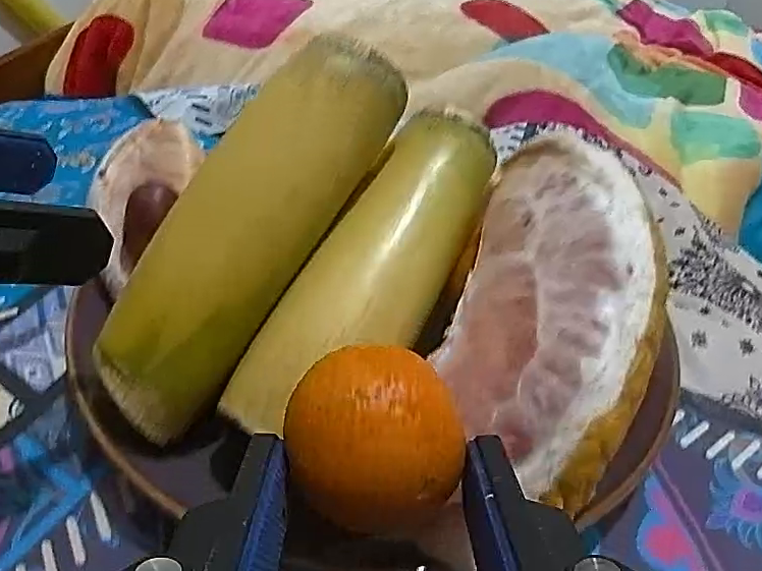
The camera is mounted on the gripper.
need width of the small orange
3.4 centimeters
the depth at the small orange?
10.7 centimeters
